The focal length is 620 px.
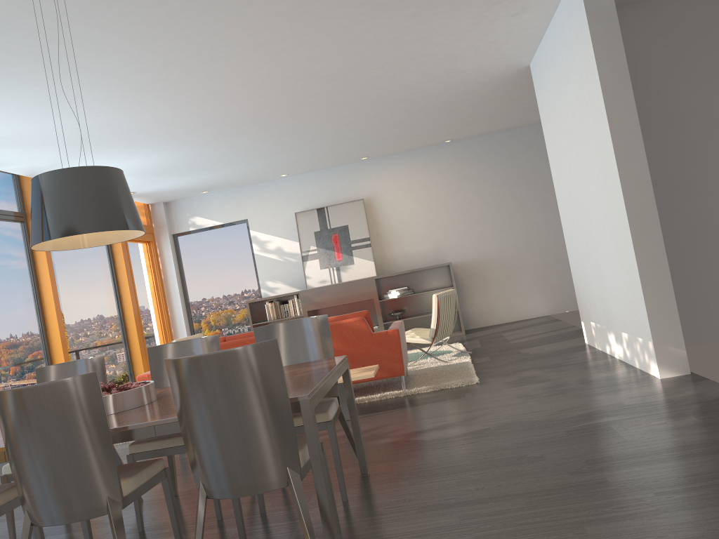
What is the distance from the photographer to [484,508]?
2.84 meters

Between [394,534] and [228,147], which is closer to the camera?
[394,534]

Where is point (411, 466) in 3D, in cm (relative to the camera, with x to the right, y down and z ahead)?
(31, 119, 366)

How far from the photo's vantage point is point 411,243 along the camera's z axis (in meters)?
10.6

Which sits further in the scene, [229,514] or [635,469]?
[229,514]

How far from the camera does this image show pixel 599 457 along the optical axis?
3.21m

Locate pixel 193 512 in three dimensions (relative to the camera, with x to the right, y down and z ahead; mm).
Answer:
(-954, 1428, 3576)

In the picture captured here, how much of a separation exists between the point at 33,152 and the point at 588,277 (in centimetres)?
595

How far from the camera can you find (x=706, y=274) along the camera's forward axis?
5574mm

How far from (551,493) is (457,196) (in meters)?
7.95

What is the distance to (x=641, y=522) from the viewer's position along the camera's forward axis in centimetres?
242

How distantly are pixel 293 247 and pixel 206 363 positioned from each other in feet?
27.8

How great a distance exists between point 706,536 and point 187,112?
568 cm

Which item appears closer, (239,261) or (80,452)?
(80,452)

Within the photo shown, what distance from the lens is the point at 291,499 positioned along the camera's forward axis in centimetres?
348

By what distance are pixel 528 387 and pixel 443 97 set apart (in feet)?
12.9

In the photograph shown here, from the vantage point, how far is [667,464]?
2.96 meters

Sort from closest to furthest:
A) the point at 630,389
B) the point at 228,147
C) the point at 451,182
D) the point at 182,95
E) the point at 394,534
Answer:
1. the point at 394,534
2. the point at 630,389
3. the point at 182,95
4. the point at 228,147
5. the point at 451,182

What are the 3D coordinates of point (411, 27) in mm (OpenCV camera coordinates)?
(441, -1992, 5246)

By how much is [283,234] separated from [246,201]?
89cm

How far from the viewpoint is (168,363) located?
2.46 m

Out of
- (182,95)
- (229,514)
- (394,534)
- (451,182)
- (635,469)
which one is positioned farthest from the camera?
(451,182)

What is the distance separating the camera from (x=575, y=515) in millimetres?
2593
